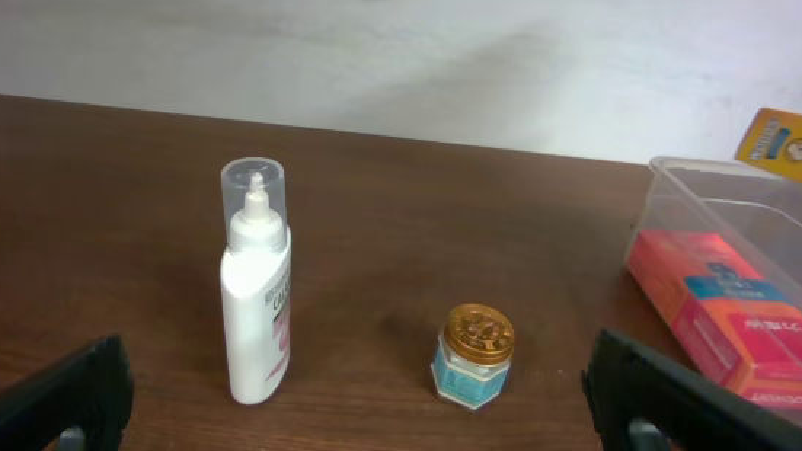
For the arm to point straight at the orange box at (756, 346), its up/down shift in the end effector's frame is 14 centimeters down.
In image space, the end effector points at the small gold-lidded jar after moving down.
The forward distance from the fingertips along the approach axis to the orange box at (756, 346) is 14 centimeters.
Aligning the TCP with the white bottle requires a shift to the left.
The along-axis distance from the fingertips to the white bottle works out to 12 centimeters.
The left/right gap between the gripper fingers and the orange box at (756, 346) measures 24 centimeters right.
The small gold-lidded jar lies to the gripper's right.
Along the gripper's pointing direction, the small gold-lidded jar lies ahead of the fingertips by 12 centimeters.
